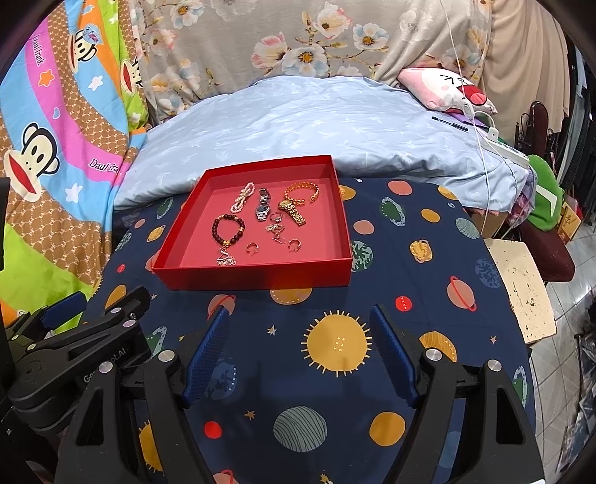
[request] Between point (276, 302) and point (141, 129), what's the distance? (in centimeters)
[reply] About 95.7 centimeters
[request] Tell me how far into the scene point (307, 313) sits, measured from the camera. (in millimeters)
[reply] About 245 millimeters
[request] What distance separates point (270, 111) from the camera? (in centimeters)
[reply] About 65.7 centimeters
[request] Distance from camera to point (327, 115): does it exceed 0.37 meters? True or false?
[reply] True
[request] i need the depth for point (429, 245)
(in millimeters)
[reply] About 291 millimeters
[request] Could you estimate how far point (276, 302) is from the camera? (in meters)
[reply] About 0.258 meters
